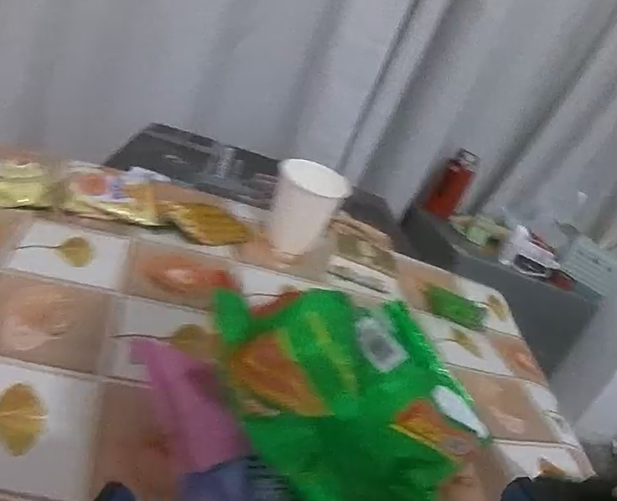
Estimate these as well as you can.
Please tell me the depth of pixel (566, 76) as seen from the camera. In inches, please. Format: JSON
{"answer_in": 53.5}
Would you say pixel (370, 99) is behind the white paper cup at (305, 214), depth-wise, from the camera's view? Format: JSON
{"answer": true}
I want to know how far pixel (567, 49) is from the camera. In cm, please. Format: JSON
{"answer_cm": 131.6}
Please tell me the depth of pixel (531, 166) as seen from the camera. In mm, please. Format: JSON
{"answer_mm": 1467}
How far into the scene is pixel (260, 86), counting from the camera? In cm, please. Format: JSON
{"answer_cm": 119.9}
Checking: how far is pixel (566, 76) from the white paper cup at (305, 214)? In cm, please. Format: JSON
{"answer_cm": 124.2}
